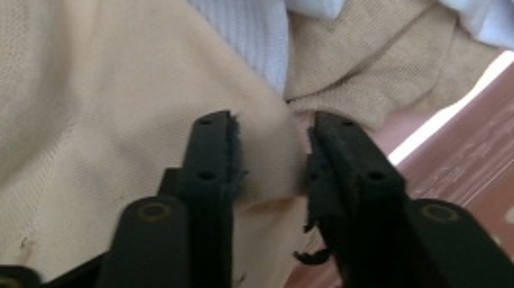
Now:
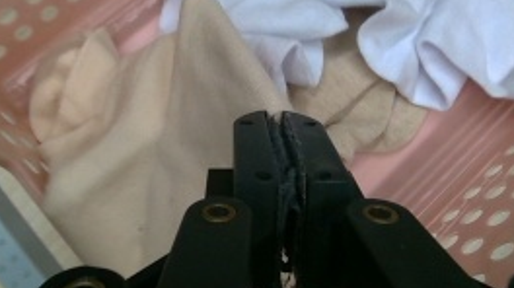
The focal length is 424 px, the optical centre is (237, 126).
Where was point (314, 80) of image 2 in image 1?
[333, 8]
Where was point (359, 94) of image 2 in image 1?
[400, 28]
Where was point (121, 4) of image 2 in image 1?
out of view
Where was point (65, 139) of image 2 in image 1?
out of view
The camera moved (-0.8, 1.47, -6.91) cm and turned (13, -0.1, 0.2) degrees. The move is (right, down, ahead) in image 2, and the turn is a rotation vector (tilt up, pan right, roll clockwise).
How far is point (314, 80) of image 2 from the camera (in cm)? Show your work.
Same point in image 1: (333, 8)
Lens distortion: small
Without the rotation = (333, 8) rotated by (-13, 0.1, -0.2) degrees = (330, 107)
Parallax in y = 107 - 80 = 27 px
Pixels from centre = 107 - 126 = -19 px
Depth = (focal length * move down - pixels from centre * move ahead) / parallax = (424 * 1.47 - (-19) * (-6.91)) / 27 = (623.28 - 131.29) / 27 = 491.99 / 27 = 18.2 cm
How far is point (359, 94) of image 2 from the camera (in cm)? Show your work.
Same point in image 1: (400, 28)
Lens distortion: small
Without the rotation = (400, 28) rotated by (-13, 0.1, -0.2) degrees = (396, 125)
Parallax in x = 396 - 359 = 37 px
Pixels from centre = 396 - 237 = 159 px
Depth = (focal length * move right - pixels from centre * move ahead) / parallax = (424 * (-0.8) - 159 * (-6.91)) / 37 = (-339.2 - (-1098.69)) / 37 = 759.49 / 37 = 20.5 cm
